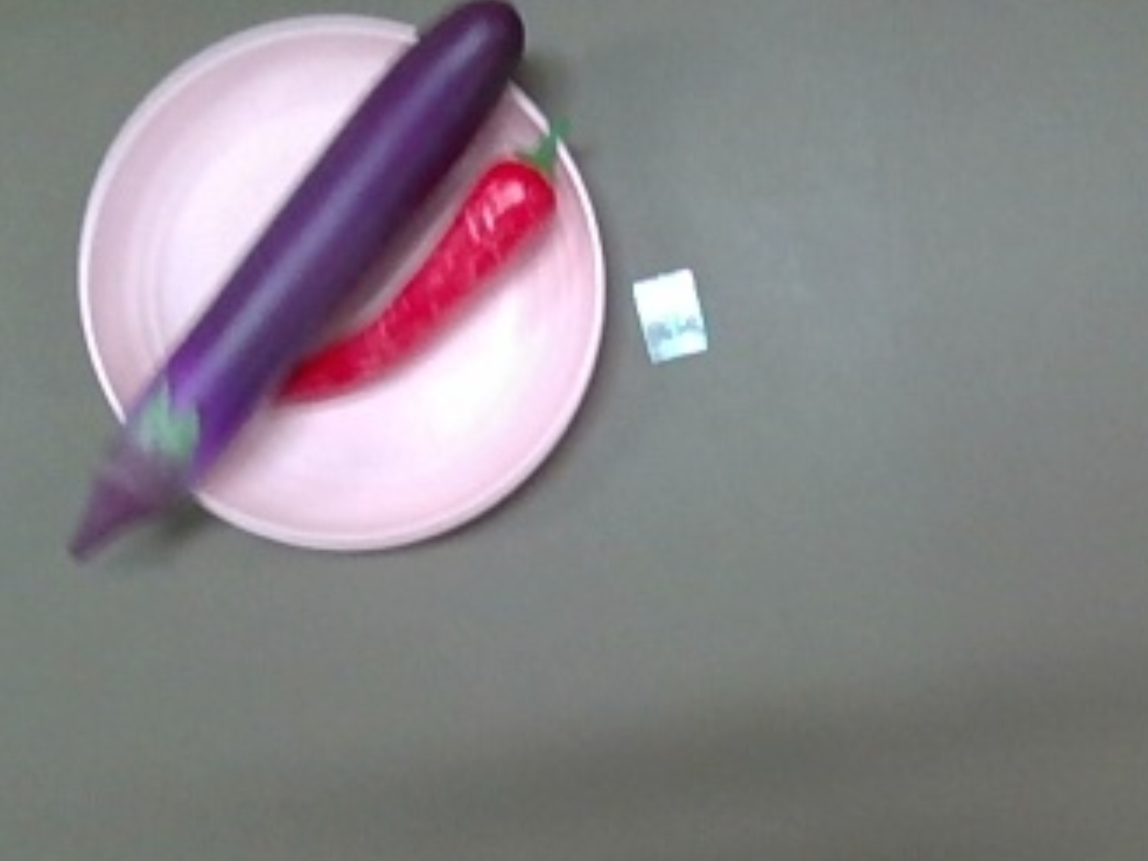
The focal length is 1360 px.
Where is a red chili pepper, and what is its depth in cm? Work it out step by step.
Location: (512, 201)
Edges: (323, 397), (554, 157)
Apparent span = √((554 − 323)² + (397 − 157)²) = 333 px
Real span ≈ 12.8 cm
Distance = focal length × real span / apparent span = 1360 × 12.8 / 333 = 52.3 cm
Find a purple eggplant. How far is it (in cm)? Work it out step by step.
Location: (411, 131)
Edges: (100, 548), (511, 7)
Apparent span = √((511 − 100)² + (548 − 7)²) = 679 px
Real span ≈ 24.9 cm
Distance = focal length × real span / apparent span = 1360 × 24.9 / 679 = 49.9 cm
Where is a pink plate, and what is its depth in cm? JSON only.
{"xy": [393, 463], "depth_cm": 53.4}
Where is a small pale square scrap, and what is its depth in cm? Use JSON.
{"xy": [666, 299], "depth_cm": 53.9}
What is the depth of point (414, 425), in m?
0.535
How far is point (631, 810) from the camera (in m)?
0.551
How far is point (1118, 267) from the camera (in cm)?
54.3
